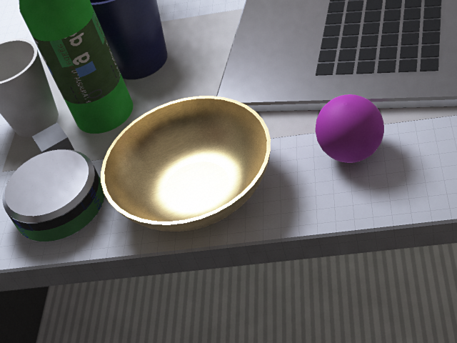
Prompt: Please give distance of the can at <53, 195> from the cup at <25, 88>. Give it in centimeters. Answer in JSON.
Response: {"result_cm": 12.7}

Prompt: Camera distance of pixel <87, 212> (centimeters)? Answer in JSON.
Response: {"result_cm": 68.1}

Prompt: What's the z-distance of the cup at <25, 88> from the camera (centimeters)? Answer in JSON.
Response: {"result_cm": 74.5}

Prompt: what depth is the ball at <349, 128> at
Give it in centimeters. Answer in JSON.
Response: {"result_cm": 63.2}

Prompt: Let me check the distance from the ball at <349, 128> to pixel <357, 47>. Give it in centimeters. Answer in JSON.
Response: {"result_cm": 15.0}

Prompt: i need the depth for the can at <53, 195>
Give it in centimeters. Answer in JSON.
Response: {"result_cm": 67.7}

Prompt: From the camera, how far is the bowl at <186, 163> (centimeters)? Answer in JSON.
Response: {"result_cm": 71.1}

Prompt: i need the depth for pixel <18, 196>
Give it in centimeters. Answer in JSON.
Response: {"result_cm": 68.6}

